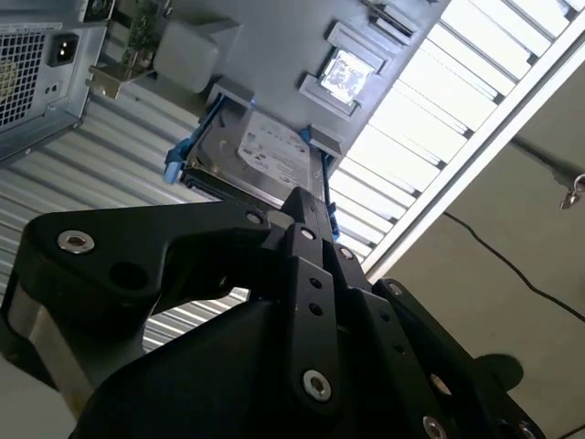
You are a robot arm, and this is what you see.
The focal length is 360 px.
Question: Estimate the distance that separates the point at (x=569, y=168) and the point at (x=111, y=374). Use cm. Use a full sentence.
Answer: Between the point at (x=569, y=168) and the point at (x=111, y=374), the distance is 59.3 cm.

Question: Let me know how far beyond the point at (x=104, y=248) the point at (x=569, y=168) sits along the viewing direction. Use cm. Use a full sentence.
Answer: The depth of the point at (x=569, y=168) exceeds that of the point at (x=104, y=248) by 41.1 cm.

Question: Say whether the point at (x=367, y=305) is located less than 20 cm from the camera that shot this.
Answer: Yep

